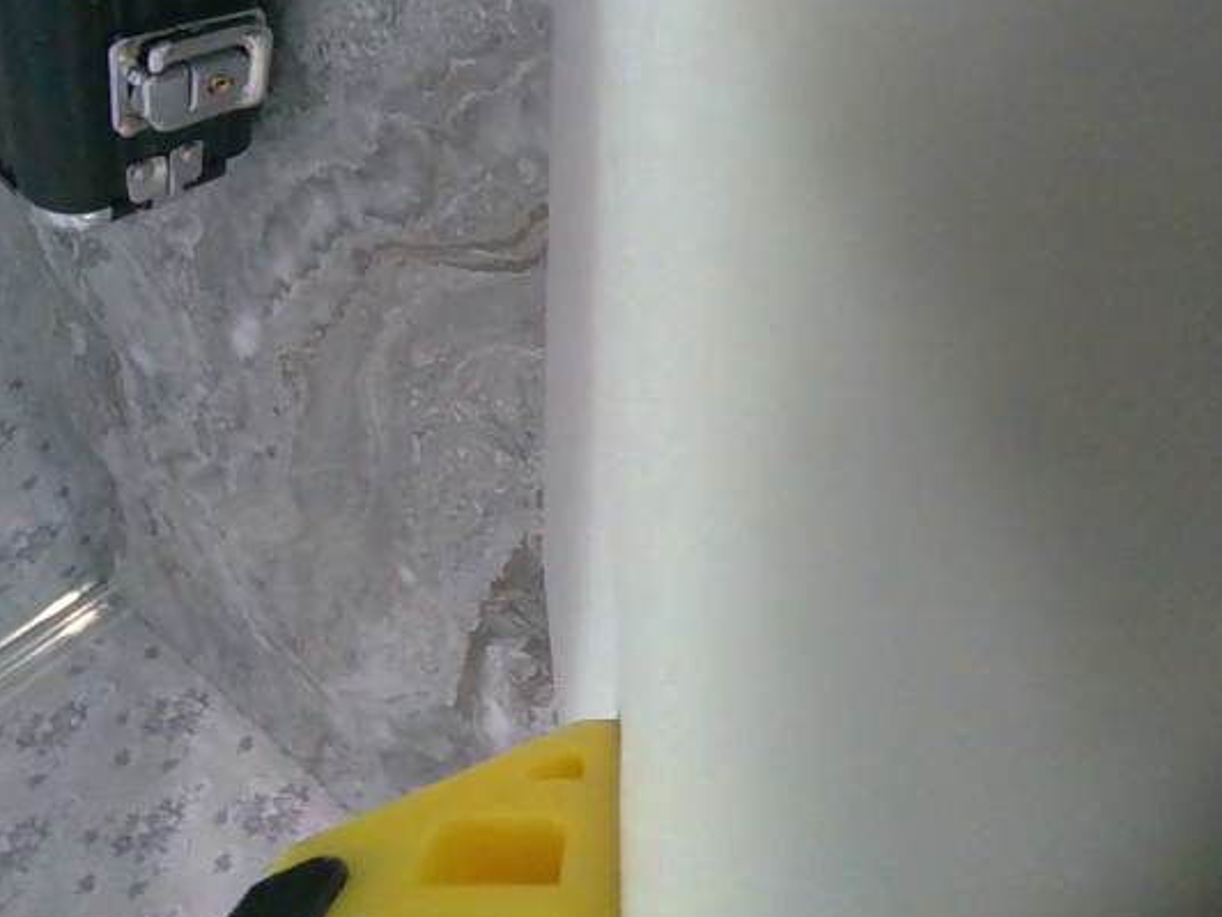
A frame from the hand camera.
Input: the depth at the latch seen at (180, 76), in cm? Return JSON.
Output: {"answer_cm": 20.6}
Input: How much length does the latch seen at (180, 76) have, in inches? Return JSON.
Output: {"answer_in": 1.5}
